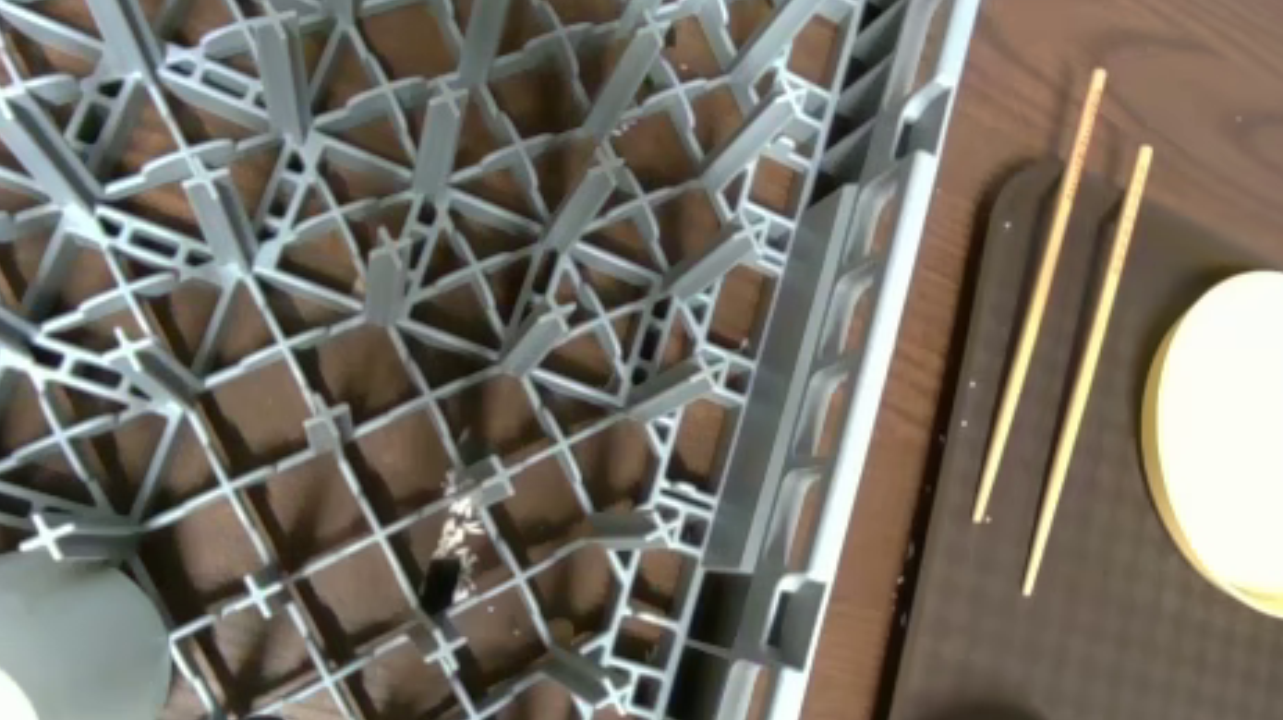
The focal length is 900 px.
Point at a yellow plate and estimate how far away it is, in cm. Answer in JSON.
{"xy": [1273, 416], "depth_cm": 49.1}
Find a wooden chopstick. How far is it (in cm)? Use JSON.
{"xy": [1143, 162], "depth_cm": 46.4}
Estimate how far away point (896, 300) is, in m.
0.311
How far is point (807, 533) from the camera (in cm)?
31.7
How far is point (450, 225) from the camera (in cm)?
34.7
